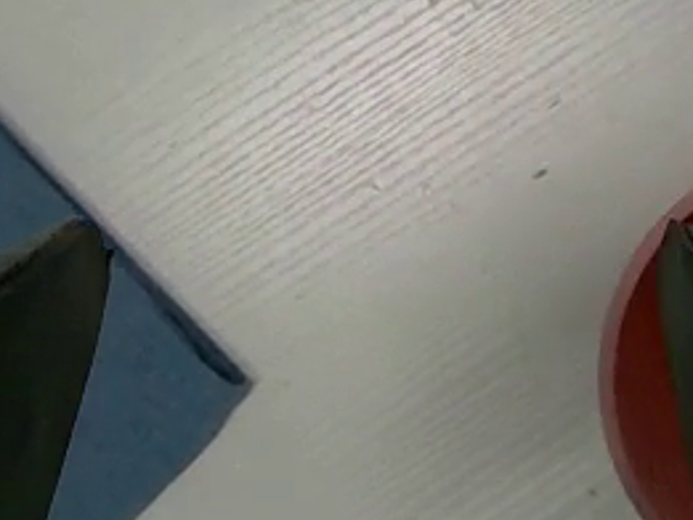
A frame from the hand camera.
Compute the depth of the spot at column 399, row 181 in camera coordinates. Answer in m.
About 0.324 m
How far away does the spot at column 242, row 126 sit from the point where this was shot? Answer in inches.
About 13.2 in
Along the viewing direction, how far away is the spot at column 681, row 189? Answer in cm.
About 30.2 cm
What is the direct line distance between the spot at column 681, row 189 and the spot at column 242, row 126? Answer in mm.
About 138 mm
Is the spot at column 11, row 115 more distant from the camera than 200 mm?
Yes
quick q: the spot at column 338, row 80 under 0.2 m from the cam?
No
